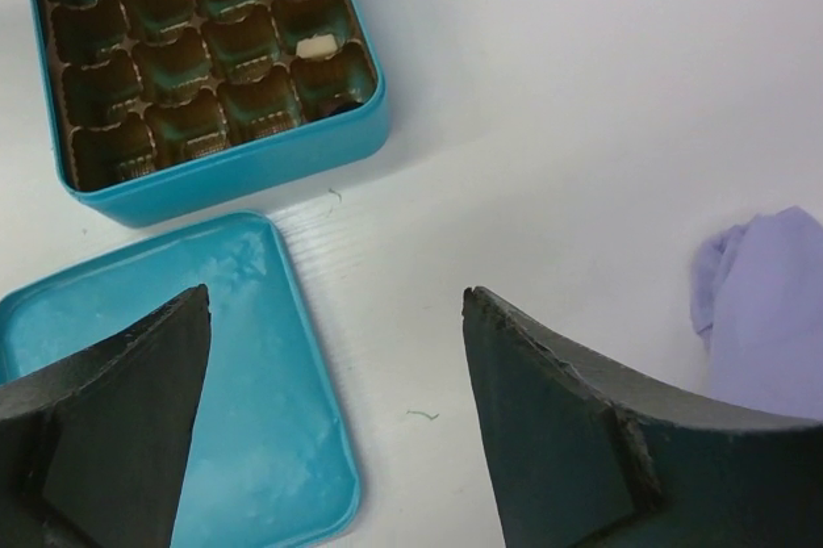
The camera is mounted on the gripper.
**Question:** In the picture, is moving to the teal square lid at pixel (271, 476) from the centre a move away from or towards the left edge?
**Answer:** towards

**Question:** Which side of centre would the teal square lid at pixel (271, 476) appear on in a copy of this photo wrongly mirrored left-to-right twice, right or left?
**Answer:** left

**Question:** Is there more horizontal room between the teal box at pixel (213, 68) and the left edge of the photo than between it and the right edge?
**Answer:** no

